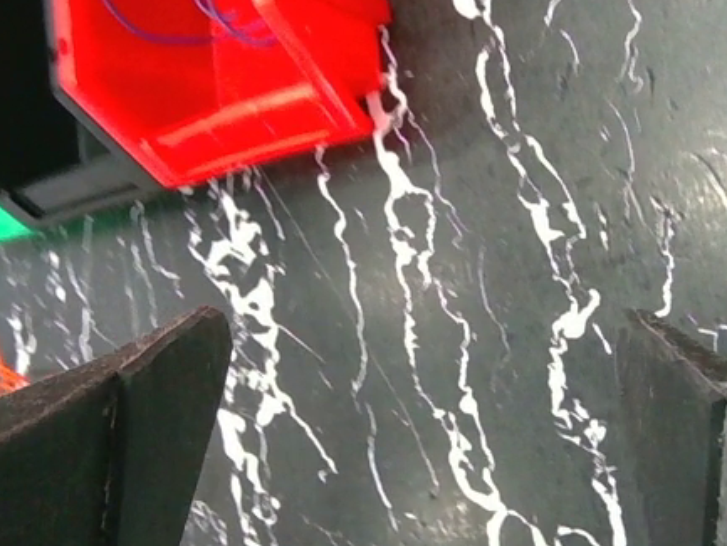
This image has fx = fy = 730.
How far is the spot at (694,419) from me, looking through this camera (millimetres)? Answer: 97 millimetres
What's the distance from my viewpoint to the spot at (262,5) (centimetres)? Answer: 24.5 centimetres
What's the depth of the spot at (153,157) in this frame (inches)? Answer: 13.2 inches
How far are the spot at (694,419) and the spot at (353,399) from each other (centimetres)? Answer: 24.0 centimetres
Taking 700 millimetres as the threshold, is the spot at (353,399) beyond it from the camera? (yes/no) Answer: no
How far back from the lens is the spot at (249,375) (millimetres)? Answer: 370 millimetres
